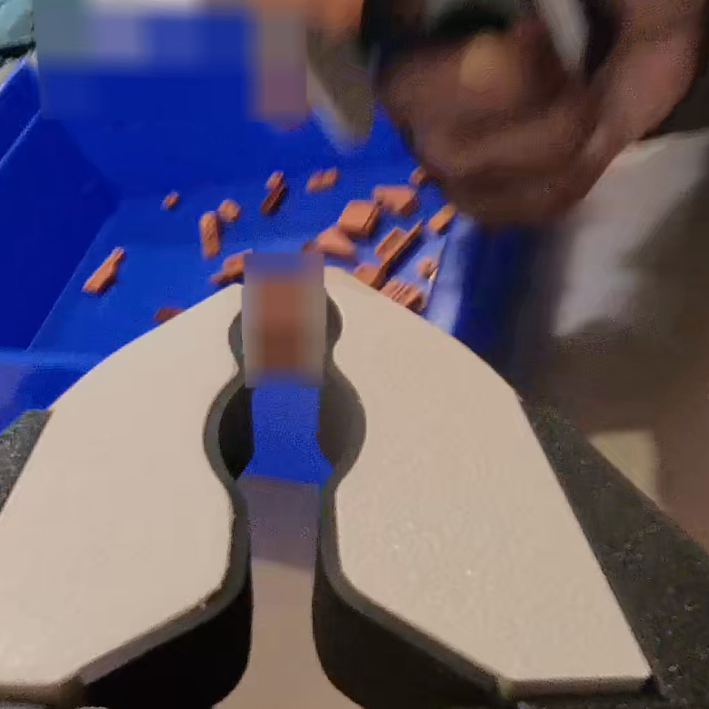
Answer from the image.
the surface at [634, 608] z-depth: 7 centimeters
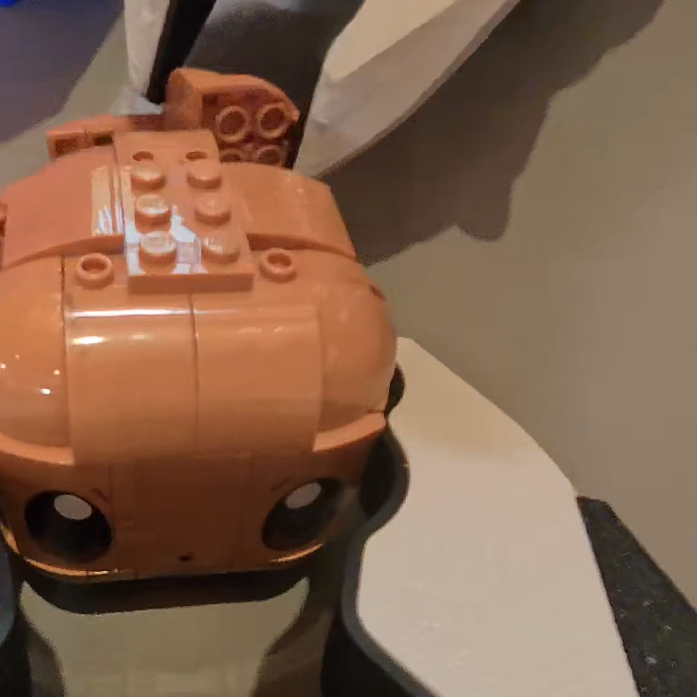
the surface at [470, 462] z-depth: 10 centimeters
